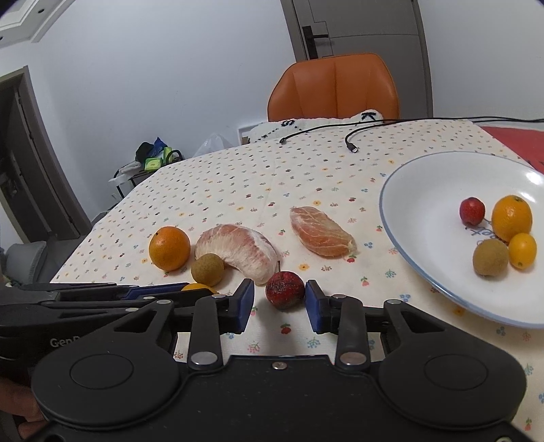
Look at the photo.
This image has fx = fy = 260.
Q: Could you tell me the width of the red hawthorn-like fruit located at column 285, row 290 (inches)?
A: 1.0
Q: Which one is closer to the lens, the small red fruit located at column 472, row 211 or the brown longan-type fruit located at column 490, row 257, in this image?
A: brown longan-type fruit
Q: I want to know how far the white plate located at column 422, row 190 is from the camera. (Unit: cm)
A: 20.0
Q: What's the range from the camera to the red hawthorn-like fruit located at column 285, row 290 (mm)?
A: 151
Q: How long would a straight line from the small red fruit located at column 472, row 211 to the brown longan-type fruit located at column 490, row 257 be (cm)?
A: 5.4
